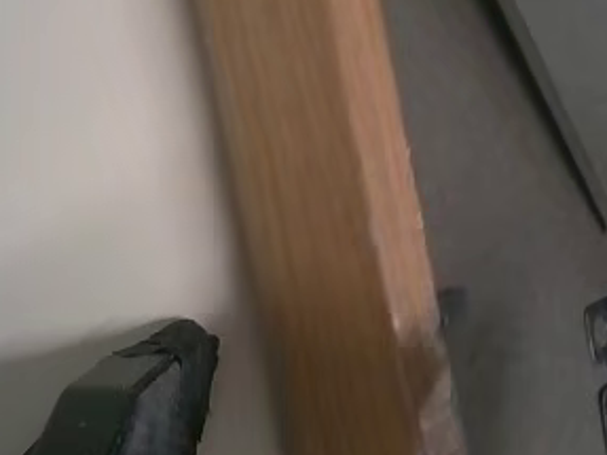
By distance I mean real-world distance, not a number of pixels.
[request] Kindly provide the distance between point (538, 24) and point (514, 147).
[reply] 19 millimeters
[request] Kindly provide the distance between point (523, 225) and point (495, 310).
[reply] 17 millimeters
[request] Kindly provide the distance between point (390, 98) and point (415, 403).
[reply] 37 millimeters
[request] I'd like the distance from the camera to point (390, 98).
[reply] 103 millimeters
